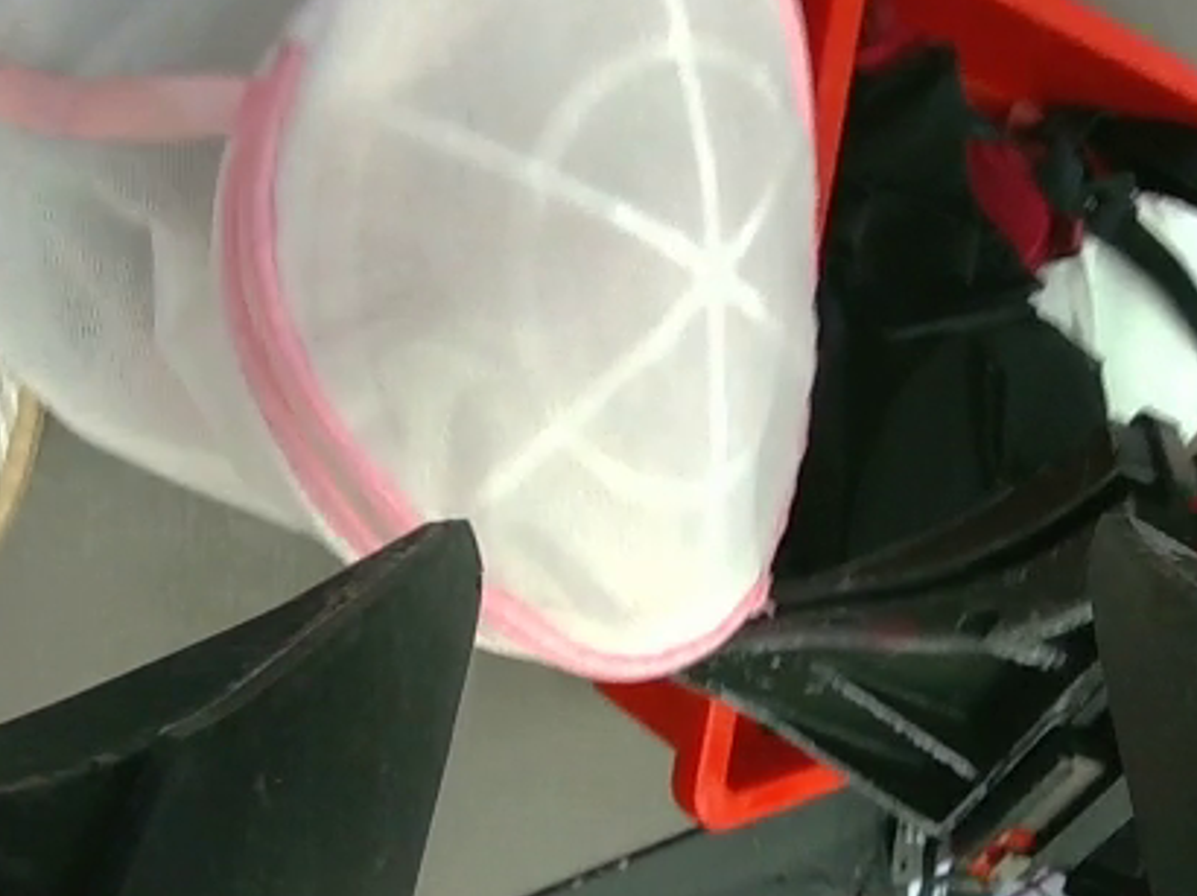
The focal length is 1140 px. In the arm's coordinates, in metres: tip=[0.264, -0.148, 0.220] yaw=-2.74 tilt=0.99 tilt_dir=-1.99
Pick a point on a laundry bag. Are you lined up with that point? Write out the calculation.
Laundry bag: at (383, 161)
Where the gripper would land, going straight down: (490, 445)
Gap right in the image: about -0.009 m
Gap up in the image: about 0.047 m
Image right, in the arm's axes = (cos(yaw), sin(yaw)) = (cos(-2.74), sin(-2.74)) = (-0.920, -0.391)
Image up, in the arm's axes = (-sin(yaw), cos(yaw)) = (0.391, -0.920)
Move = gap right * image right + gap up * image up = -0.009 * (-0.920, -0.391) + 0.047 * (0.391, -0.920) = (0.027, -0.040) m
Target = tip + move = (0.264, -0.148) + (0.027, -0.040) = (0.291, -0.188) m
Length of the move = sqrt(0.027^2 + (-0.040)^2) = 0.048 m
Lined up (within 0.02 m)? 0.048 >= 0.02, so no
